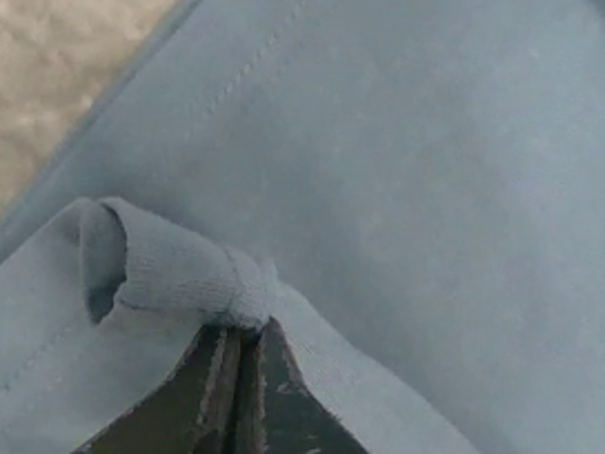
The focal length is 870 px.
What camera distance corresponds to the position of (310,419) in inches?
3.81

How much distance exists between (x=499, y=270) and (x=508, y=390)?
0.04 metres

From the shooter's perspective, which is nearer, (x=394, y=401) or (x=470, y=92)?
(x=470, y=92)

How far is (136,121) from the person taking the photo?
0.18m

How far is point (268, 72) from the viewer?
18.8 centimetres

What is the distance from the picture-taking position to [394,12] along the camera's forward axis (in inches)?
7.57

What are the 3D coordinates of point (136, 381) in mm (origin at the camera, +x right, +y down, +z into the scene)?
(-38, 35, 199)

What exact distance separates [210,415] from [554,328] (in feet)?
0.52

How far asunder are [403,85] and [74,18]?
74mm

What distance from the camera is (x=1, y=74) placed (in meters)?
0.17

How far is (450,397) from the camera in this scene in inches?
9.19

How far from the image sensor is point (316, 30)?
0.618 feet

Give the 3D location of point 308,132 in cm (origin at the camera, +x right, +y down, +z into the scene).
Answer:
(0.1, -2.1, 19.6)

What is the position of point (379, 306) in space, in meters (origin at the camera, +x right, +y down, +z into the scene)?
(0.019, 0.020, 0.217)

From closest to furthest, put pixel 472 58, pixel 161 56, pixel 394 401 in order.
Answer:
pixel 161 56
pixel 472 58
pixel 394 401

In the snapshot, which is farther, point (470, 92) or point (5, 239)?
point (470, 92)

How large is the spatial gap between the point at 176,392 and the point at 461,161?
12.3cm

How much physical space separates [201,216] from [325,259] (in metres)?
0.03

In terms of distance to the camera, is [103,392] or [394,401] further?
[394,401]

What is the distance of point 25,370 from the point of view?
0.19m

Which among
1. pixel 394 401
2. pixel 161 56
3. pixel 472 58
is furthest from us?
pixel 394 401

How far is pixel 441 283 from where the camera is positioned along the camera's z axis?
22.0 centimetres
